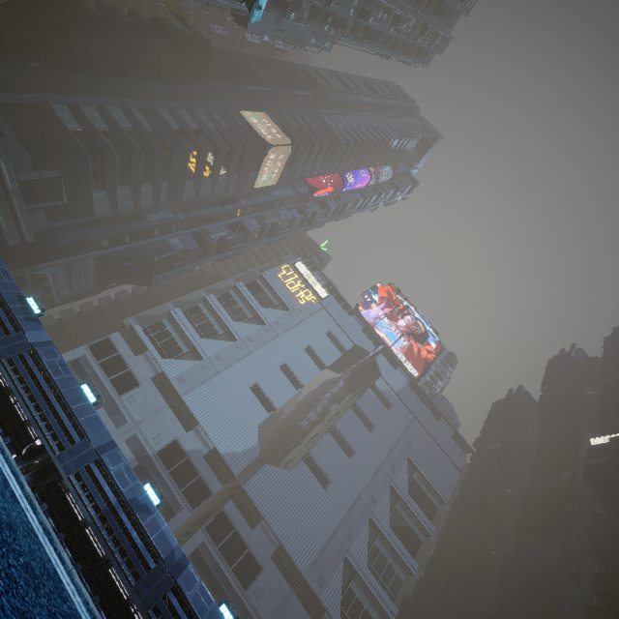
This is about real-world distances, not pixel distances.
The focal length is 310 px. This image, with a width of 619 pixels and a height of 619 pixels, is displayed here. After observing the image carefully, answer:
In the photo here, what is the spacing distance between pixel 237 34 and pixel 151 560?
296 feet

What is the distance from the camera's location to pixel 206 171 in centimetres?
4616

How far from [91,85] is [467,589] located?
8108 centimetres

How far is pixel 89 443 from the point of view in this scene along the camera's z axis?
13.5 metres

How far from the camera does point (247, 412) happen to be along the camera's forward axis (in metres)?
43.1

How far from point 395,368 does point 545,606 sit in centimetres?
3580

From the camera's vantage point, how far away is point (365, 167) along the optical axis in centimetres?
7775

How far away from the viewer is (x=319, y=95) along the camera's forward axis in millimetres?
63094

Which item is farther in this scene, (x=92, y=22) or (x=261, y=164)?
(x=261, y=164)

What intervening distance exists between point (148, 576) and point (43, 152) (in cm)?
3760

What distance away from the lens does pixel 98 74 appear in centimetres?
3569

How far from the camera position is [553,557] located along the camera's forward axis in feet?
131

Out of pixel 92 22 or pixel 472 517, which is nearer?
pixel 92 22

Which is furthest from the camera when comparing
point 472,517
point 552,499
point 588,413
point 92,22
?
point 588,413

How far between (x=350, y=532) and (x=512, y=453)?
40664 mm

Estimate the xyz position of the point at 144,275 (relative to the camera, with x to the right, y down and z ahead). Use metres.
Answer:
(-23.89, -4.97, 44.84)

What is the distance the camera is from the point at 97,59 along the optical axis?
36.2 metres

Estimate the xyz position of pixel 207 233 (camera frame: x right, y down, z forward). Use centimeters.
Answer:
(-1655, -1231, 5019)

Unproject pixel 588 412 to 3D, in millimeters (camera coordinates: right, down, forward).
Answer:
(51755, 19106, 57406)

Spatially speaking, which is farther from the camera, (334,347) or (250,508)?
(334,347)

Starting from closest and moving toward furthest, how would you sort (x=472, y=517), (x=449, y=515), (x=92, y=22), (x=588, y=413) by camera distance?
(x=92, y=22)
(x=472, y=517)
(x=449, y=515)
(x=588, y=413)

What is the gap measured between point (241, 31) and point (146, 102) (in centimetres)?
4437

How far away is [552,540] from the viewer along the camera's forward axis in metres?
41.8
